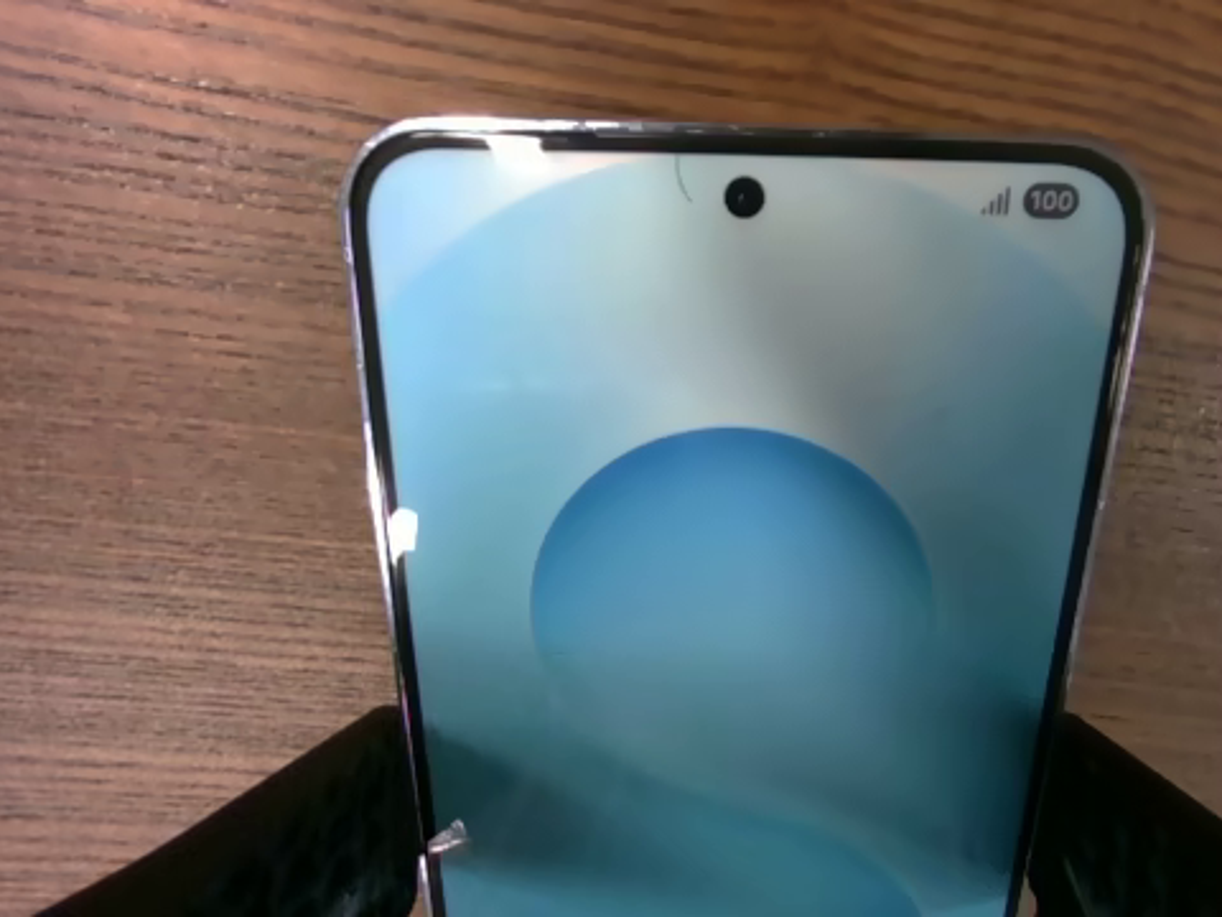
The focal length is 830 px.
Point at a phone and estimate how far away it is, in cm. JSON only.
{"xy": [742, 345], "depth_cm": 7.4}
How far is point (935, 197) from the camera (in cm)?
7.1
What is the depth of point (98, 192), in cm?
9.9
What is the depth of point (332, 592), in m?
0.11
